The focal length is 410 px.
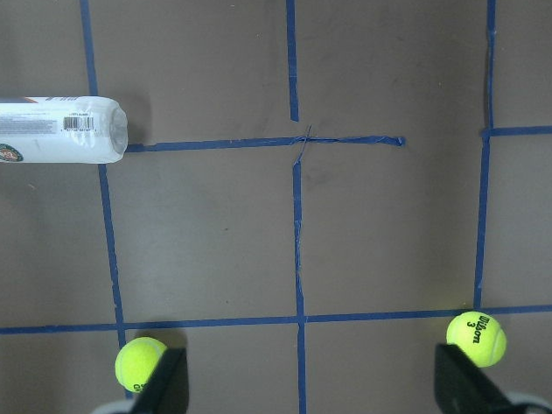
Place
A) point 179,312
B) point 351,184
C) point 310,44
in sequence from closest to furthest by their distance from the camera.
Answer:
1. point 310,44
2. point 351,184
3. point 179,312

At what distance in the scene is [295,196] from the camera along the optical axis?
0.516 metres

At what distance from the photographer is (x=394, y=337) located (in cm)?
55.3

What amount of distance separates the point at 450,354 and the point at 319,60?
1.366 ft

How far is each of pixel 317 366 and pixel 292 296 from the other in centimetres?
10.9

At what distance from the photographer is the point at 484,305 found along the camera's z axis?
544 mm

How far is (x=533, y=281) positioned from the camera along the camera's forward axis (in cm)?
53.7

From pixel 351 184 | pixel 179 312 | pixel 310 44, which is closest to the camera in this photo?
pixel 310 44

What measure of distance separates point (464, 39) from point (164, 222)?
42.9cm

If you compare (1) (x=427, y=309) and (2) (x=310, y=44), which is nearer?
(2) (x=310, y=44)

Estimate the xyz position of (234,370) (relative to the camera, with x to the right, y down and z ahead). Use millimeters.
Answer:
(-57, 227, 562)

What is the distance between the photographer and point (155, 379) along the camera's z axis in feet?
0.399

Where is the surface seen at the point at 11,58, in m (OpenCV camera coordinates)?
(-0.316, -0.178, 0.486)

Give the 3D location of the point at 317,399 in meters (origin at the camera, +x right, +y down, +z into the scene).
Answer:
(0.059, 0.271, 0.571)

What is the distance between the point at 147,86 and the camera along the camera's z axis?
0.492 m

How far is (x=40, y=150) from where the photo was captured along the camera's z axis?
17.30 inches

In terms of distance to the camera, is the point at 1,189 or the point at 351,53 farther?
the point at 1,189

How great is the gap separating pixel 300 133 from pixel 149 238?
0.236 metres

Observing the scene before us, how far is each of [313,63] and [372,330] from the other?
0.356 metres

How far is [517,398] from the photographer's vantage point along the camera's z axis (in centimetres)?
57.1

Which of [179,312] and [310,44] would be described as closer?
[310,44]

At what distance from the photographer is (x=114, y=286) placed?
0.539m

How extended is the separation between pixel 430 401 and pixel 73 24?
0.676 m
